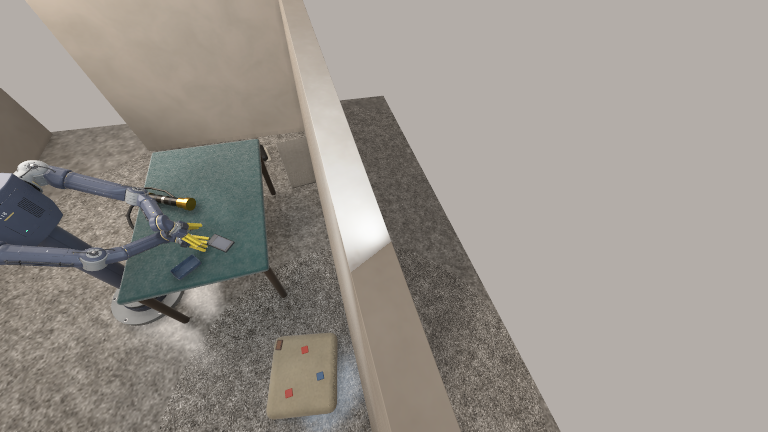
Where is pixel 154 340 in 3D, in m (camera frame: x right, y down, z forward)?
(-1.855, 1.006, 2.201)

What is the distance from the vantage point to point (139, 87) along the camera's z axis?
2.820 meters

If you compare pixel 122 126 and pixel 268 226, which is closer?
pixel 268 226

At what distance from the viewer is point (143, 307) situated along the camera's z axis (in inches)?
88.43

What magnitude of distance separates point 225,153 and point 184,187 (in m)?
0.458

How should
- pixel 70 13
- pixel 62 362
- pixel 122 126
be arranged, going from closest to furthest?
pixel 62 362 → pixel 70 13 → pixel 122 126

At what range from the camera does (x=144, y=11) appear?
7.816 feet

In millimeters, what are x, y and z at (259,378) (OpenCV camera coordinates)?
(-961, 1254, 2102)

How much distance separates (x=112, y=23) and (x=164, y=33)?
1.196 ft

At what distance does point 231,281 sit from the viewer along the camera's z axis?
2521 mm

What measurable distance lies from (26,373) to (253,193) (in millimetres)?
2093

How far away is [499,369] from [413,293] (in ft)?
3.024

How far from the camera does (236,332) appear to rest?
89.63 inches

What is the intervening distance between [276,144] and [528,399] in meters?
3.788

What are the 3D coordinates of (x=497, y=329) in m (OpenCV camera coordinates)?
(1.015, 1.015, 2.437)

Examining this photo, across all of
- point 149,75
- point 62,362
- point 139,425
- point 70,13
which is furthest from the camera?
point 149,75

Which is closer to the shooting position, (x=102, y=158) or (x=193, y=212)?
(x=193, y=212)

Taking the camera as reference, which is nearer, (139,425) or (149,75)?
(139,425)

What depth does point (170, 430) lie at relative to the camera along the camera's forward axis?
1.891 metres

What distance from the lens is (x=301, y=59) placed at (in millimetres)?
1189

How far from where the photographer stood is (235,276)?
1.829 m

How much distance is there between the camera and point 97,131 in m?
3.528

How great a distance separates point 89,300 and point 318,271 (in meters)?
1.930
